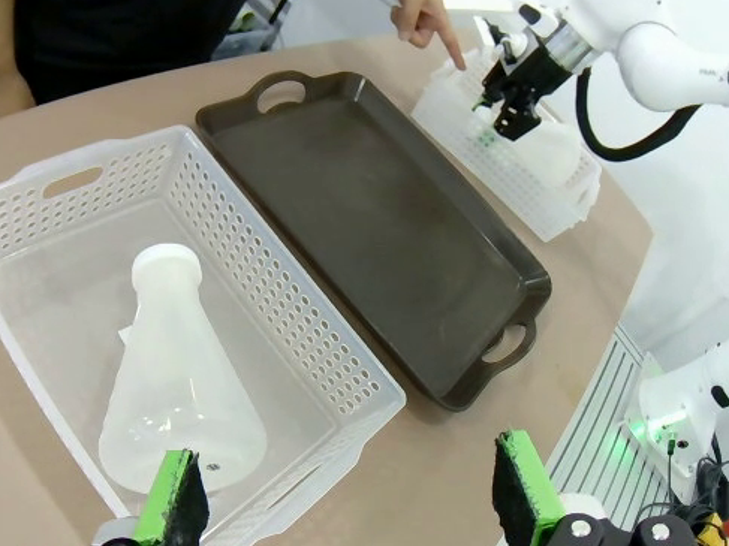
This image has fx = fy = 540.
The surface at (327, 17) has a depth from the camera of 199.2 cm.
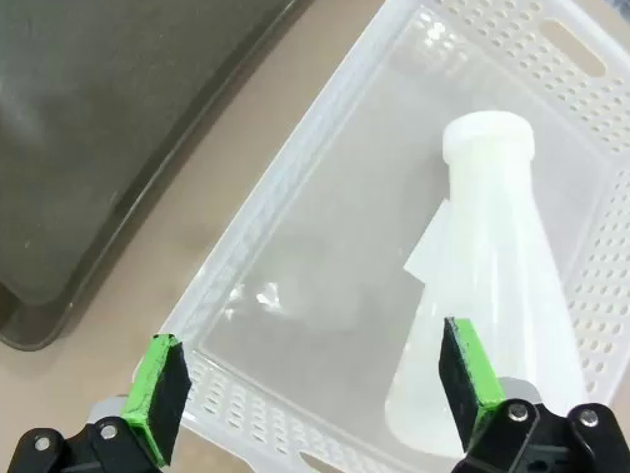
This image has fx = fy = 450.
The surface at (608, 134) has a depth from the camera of 27.7 cm.
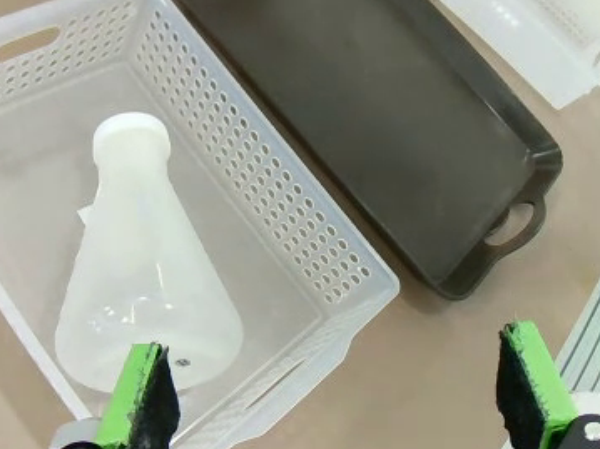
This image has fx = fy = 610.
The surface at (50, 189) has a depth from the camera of 39.1 cm.
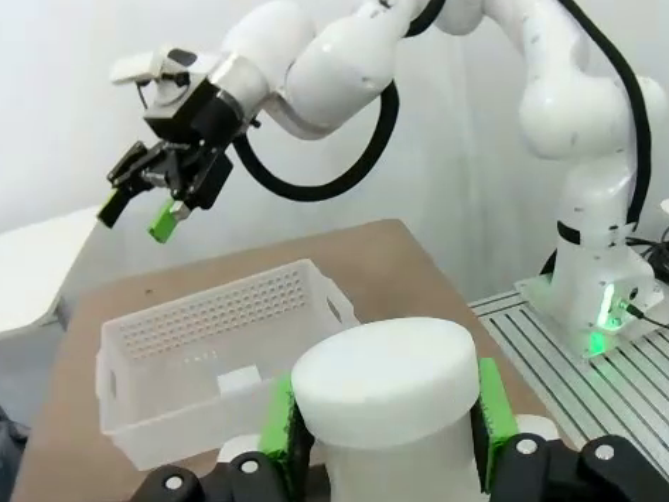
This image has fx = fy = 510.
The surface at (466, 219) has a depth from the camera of 154.1 cm.
